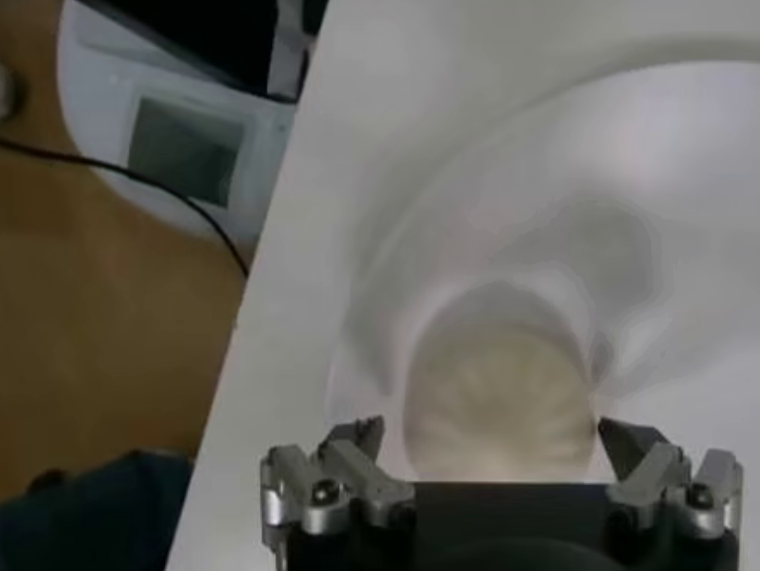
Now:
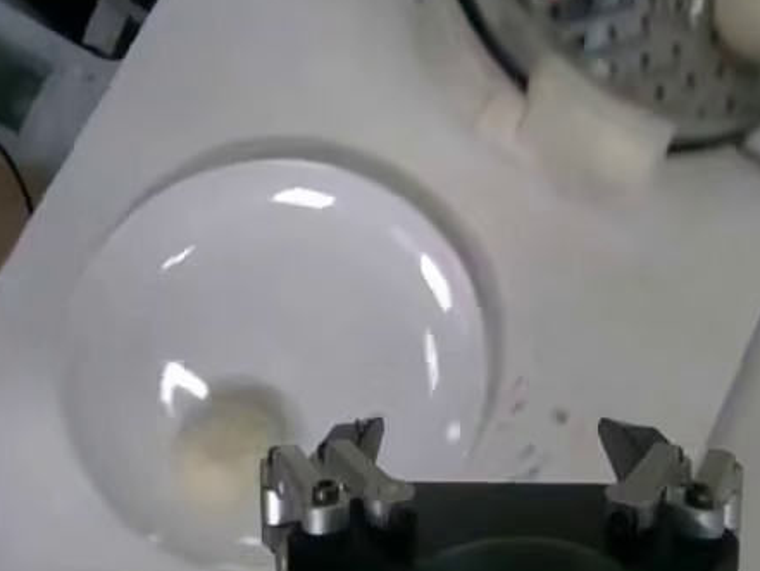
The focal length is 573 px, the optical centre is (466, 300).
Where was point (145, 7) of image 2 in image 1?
[313, 33]
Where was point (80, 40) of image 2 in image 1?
[265, 92]
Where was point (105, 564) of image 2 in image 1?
out of view
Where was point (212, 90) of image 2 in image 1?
[463, 0]
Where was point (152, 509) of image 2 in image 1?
out of view
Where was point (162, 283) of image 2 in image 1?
[458, 330]
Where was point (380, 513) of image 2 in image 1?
on the gripper
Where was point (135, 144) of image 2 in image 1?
[369, 119]
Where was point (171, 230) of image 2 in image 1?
[455, 237]
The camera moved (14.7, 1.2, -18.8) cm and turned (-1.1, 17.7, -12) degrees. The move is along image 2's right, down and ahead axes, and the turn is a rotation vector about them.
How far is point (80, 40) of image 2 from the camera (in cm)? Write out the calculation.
Match in image 1: (265, 92)
Lens distortion: small
Corrected for the turn = (265, 92) rotated by (1.1, -17.7, 12) degrees = (95, -21)
Shift in y = -21 - 40 = -61 px
Pixels from centre = -21 - 300 = -321 px
Depth = (focal length * move down - pixels from centre * move ahead) / shift = (573 * 1.2 - (-321) * (-18.8)) / (-61) = (687.6 - 6034.8) / (-61) = -5347.2 / (-61) = 87.7 cm
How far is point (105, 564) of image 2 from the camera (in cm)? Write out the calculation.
Match in image 1: out of view, so can't triangulate
Depth by eye ~ 42.8 cm
